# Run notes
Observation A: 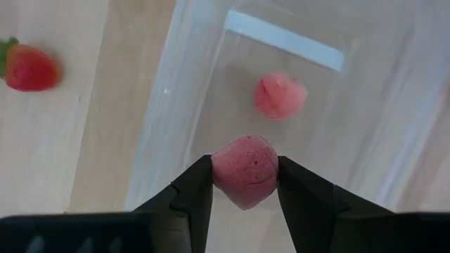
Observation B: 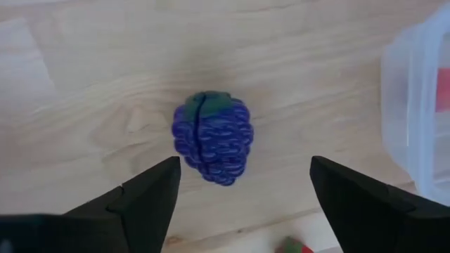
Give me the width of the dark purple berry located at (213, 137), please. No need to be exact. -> 5cm
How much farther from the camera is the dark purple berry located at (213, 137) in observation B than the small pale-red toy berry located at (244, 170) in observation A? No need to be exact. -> 3cm
